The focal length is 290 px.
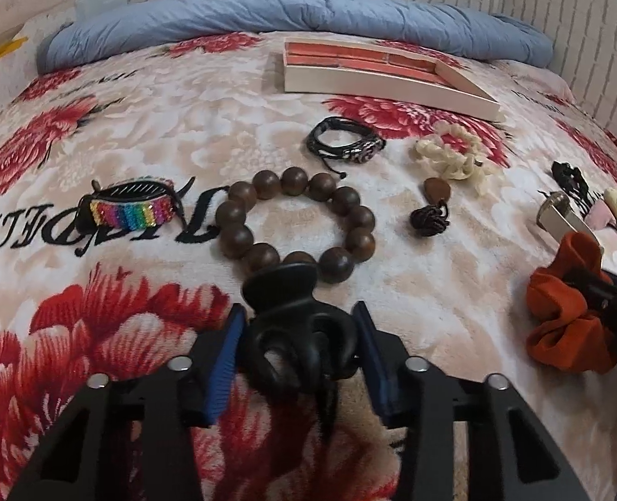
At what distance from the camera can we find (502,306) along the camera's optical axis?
14.4cm

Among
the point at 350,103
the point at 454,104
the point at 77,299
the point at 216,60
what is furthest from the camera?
the point at 216,60

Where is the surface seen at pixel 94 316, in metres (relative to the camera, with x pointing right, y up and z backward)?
(-0.110, -0.036, -0.114)

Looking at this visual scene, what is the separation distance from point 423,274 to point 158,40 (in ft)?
3.01

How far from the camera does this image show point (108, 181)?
0.19 metres

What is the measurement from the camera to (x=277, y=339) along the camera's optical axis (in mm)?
107

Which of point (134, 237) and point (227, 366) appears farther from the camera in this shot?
point (134, 237)

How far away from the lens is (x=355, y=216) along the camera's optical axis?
170 millimetres

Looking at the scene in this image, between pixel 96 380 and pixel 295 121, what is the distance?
0.27 metres

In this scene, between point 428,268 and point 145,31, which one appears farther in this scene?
point 145,31

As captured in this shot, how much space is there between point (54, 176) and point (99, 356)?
220 millimetres

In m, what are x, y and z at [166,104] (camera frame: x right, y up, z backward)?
(-0.173, 0.179, -0.287)

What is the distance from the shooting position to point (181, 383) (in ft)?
0.23

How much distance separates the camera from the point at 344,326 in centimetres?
10.7

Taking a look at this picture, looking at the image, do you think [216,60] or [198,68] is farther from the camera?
[216,60]

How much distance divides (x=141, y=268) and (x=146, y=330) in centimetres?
4.0

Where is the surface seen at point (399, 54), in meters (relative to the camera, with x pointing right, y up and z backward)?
(0.192, 0.398, -0.465)

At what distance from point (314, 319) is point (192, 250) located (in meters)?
0.09

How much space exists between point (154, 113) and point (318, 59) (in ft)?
1.04

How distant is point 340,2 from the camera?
638 millimetres

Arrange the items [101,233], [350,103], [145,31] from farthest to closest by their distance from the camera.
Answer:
1. [145,31]
2. [350,103]
3. [101,233]

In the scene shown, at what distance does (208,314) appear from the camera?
129 millimetres

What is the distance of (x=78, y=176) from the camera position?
0.643ft
